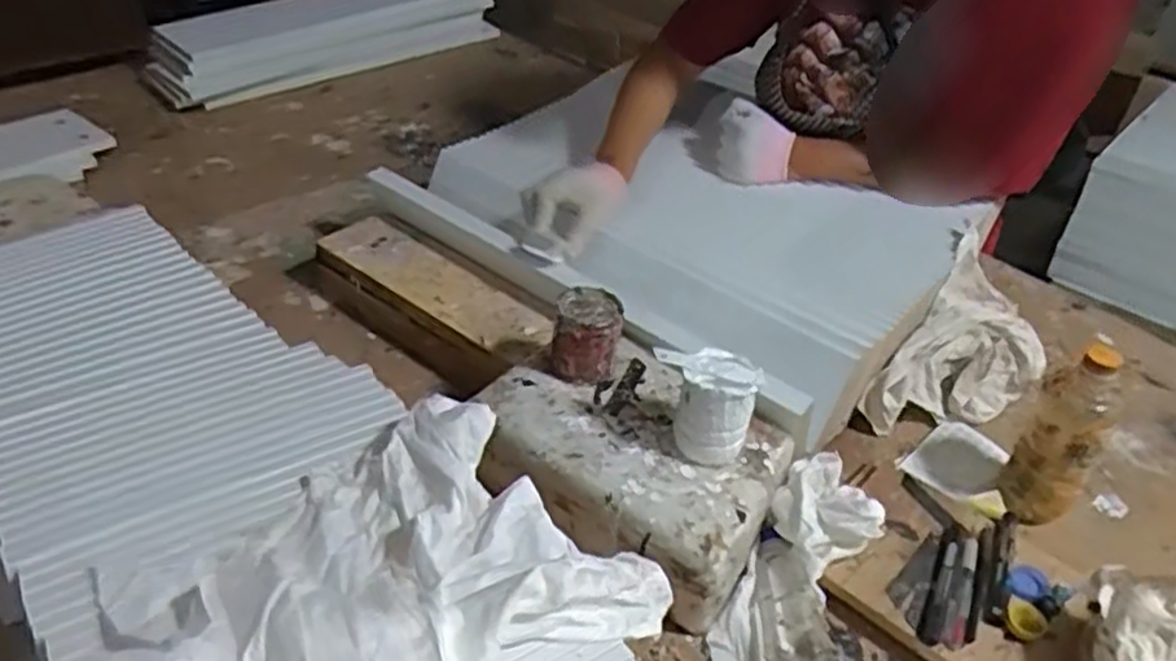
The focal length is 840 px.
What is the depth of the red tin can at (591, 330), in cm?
81.2
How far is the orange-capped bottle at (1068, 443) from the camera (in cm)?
80.6
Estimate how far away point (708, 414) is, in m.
0.704
